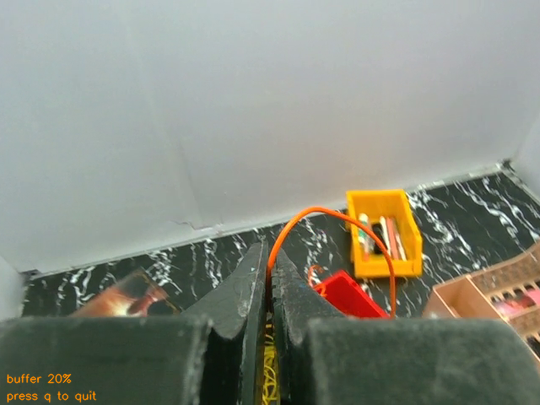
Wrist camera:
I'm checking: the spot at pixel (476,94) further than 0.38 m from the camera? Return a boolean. true
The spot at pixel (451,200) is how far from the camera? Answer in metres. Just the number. 0.824
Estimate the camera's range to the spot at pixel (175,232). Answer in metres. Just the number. 0.802
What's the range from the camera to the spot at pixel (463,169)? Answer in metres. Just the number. 0.885
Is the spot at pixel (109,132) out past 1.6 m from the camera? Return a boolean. false
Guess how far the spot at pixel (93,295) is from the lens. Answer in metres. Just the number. 0.716
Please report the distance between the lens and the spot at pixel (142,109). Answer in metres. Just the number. 0.618
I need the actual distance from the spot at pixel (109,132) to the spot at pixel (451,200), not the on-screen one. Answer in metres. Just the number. 0.727
